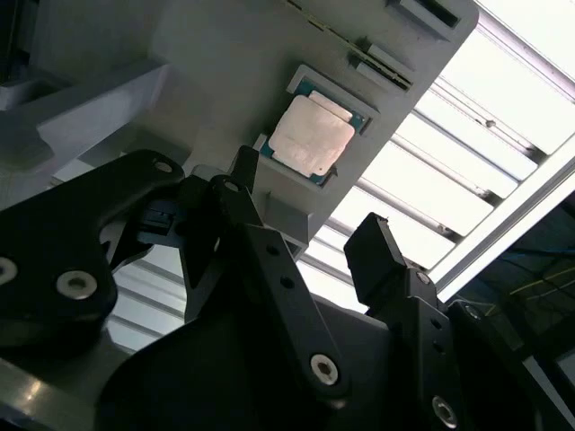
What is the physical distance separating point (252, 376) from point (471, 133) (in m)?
0.230

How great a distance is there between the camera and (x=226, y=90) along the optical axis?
0.220 m

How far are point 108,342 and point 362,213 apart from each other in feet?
0.743

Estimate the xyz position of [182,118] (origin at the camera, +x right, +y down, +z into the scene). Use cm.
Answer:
(-6.7, -6.2, 22.9)

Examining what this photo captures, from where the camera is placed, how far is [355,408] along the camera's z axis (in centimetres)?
6.4

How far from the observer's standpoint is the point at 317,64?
0.688 feet

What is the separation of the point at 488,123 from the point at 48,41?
279mm

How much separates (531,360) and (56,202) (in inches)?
74.34

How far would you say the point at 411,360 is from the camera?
0.254ft

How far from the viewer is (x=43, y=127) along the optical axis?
0.112 metres

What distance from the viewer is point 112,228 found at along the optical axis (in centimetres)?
8.2

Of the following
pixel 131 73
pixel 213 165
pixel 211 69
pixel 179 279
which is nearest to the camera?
pixel 131 73

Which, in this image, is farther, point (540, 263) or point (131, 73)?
point (540, 263)

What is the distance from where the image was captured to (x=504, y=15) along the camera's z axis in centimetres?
20.0

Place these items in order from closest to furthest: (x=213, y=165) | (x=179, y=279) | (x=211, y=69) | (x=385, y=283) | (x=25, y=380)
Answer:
(x=25, y=380), (x=385, y=283), (x=211, y=69), (x=213, y=165), (x=179, y=279)

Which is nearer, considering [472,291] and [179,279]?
[179,279]

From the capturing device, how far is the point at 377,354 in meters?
0.082

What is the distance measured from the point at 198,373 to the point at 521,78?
250 mm

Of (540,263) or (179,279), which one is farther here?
(540,263)

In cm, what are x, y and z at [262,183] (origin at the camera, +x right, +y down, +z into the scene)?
(-1.7, -2.1, 25.2)

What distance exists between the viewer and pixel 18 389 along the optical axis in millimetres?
51

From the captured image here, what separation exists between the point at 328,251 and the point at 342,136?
4.21 inches

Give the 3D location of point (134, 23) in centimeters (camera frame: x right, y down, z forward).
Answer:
(-8.7, -10.9, 20.2)
